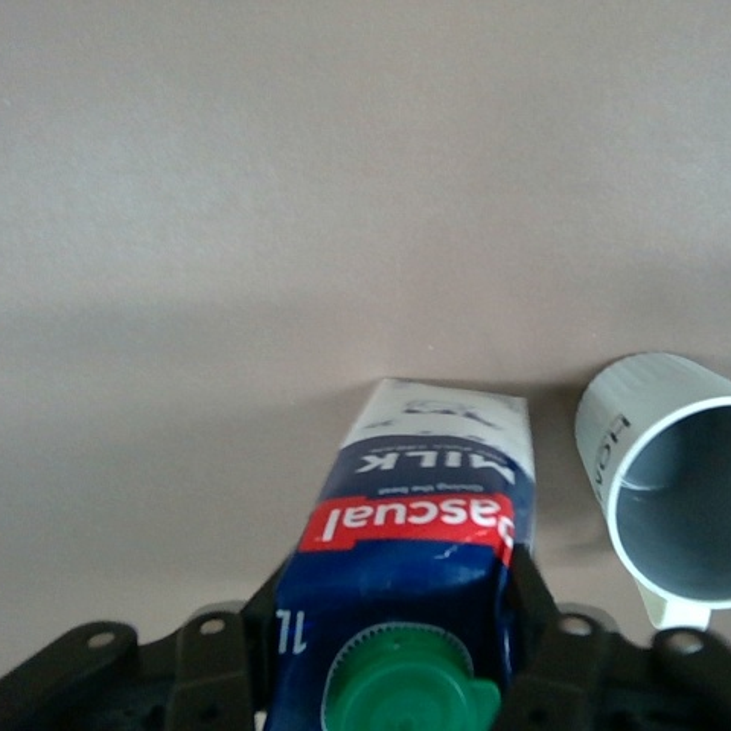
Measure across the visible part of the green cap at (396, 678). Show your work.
Real size ≈ 3.0 cm
Edges: (329, 678), (472, 678)
Apparent size = 472 − 329 = 143 px
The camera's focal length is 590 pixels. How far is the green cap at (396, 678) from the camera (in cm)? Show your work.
Depth = focal length × real size ÷ apparent size = 590 × 3.0 ÷ 143 = 12.4 cm
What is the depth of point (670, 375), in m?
0.249
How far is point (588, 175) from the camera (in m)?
0.279
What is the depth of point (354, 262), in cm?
29.3
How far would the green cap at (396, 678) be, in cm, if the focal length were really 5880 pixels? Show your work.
Depth = focal length × real size ÷ apparent size = 5880 × 3.0 ÷ 143 = 123.4 cm
